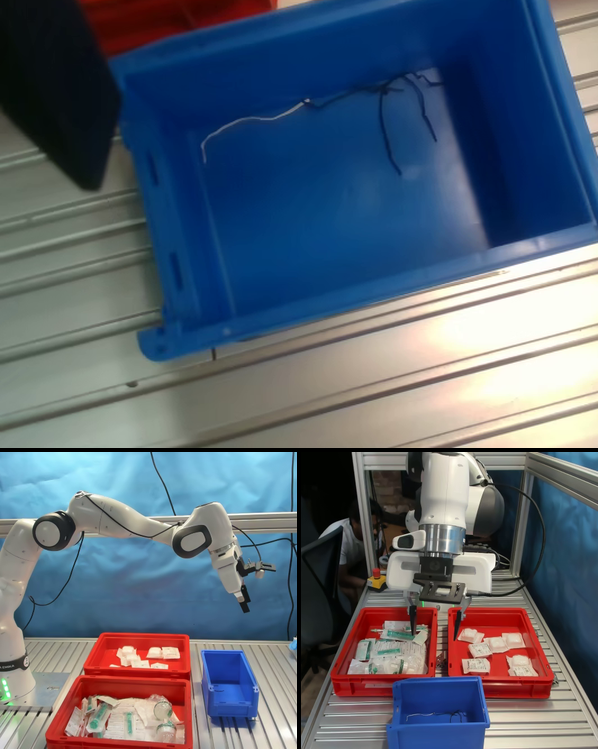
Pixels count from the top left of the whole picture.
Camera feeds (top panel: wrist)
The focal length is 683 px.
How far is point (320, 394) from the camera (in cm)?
42.7
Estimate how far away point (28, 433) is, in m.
0.42
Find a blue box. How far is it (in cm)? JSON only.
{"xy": [361, 149], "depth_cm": 44.9}
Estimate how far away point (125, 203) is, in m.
0.44
